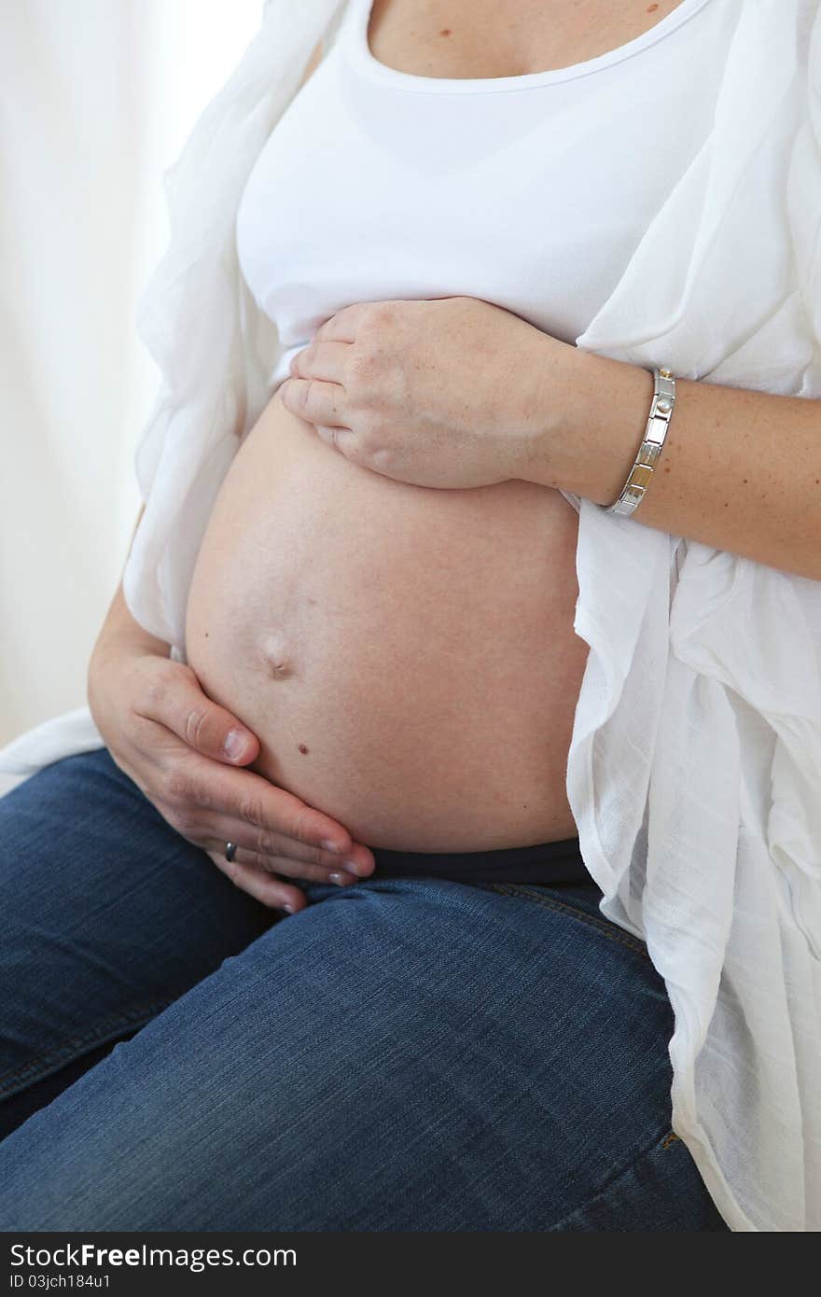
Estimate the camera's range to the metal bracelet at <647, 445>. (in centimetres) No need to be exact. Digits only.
72
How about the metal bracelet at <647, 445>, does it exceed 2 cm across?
nope
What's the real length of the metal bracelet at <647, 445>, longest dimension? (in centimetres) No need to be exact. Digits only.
6
